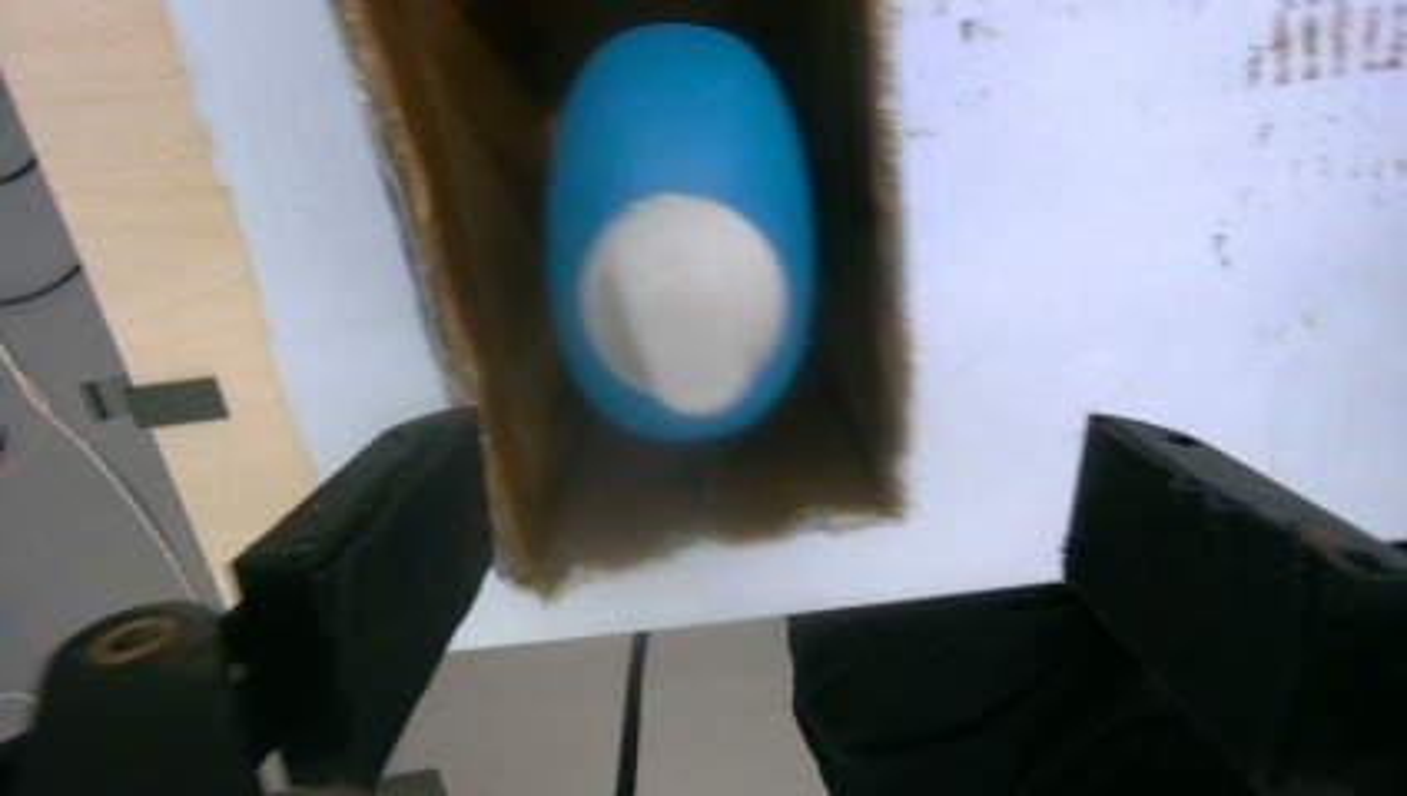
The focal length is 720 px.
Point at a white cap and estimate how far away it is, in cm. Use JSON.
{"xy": [681, 296], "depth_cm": 11.2}
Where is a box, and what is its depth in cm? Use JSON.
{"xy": [608, 495], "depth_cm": 19.0}
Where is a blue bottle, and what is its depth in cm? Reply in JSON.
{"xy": [681, 227], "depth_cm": 11.2}
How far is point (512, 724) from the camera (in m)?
1.222
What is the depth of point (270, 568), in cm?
6.3
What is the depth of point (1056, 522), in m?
0.353
